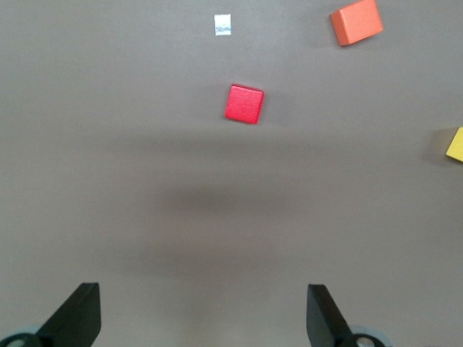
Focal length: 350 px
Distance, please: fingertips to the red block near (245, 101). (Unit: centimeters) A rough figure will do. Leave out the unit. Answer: 39
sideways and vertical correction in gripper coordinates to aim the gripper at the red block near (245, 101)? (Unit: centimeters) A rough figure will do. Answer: 4 right; 12 up
